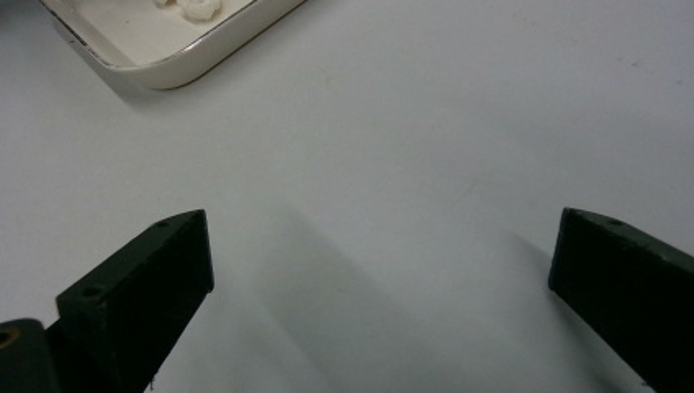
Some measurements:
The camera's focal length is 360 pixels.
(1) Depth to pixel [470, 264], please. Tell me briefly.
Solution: 10.3 centimeters from the camera.
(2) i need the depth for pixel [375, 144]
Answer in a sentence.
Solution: Pixel [375, 144] sits about 13.1 centimeters away.
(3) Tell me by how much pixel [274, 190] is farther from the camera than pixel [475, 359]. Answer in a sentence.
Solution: The gap is 3.7 centimeters.
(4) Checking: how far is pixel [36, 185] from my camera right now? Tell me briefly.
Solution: Roughly 14.9 centimeters.
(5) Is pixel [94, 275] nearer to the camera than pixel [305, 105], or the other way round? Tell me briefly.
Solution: Pixel [94, 275], it seems.
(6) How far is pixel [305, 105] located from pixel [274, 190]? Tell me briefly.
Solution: Somewhere around 4.2 centimeters.
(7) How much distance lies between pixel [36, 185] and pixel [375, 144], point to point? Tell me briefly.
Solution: Close to 14.3 centimeters.
